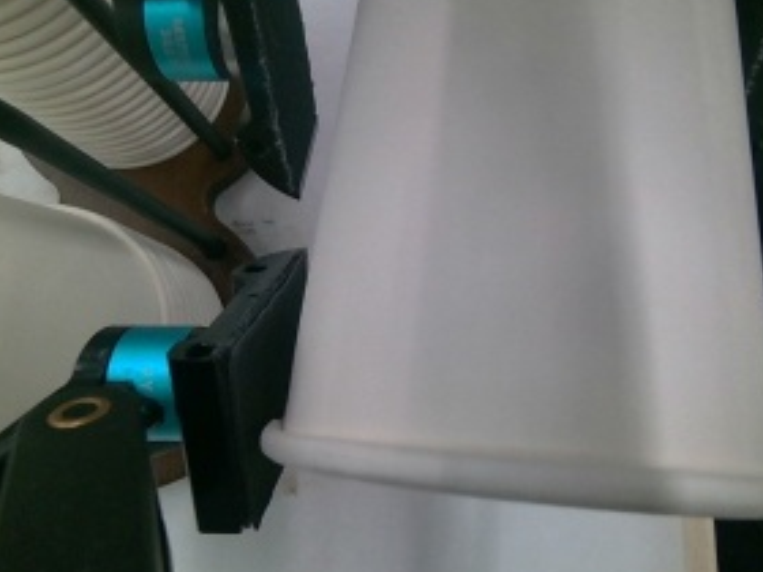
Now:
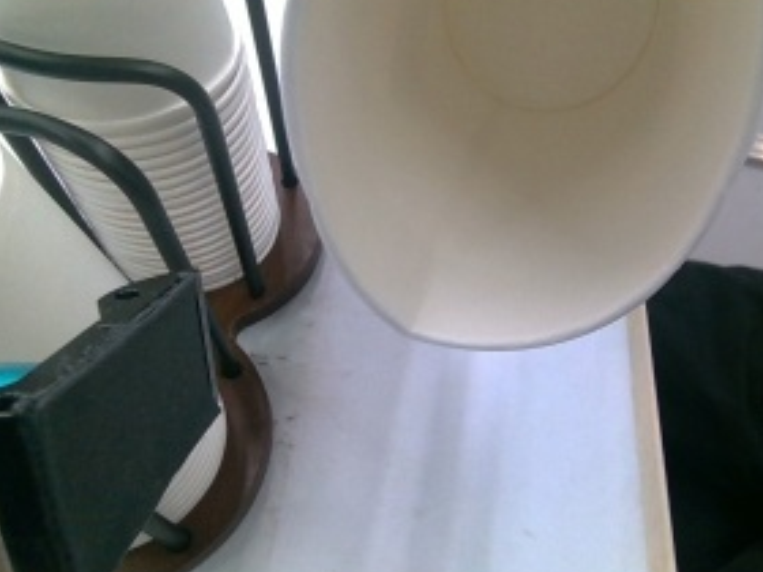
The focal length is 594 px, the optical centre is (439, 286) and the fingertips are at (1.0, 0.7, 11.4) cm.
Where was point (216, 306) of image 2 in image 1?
[177, 180]
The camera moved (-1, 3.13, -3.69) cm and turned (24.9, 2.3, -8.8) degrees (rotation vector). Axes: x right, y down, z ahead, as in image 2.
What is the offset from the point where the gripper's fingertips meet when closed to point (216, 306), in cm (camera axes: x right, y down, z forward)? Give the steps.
Same point in image 1: (177, 180)
Lens distortion: small
Without the rotation = (177, 180) rotated by (-24.9, -2.3, 8.8) degrees = (146, 400)
Disparity in y = 400 - 306 = 94 px
Pixels from centre = 400 - 286 = 114 px
Depth = (focal length * move down - pixels from centre * move ahead) / disparity = (594 * 3.13 - 114 * (-3.69)) / 94 = (1859.22 - (-420.66)) / 94 = 2279.88 / 94 = 24.3 cm
Right of the camera = (x - centre x) * depth / focal length = (216 - 439) * 24.3 / 594 = -9.1 cm
Down from the camera = (y - centre y) * depth / focal length = (306 - 286) * 24.3 / 594 = 0.8 cm
Offset = (right, down, depth) - fingertips = (-9.1, 0.8, 24.3) - (1.0, 0.7, 11.4) = (-10.1, 0.1, 12.9) cm
Between the fingers? no
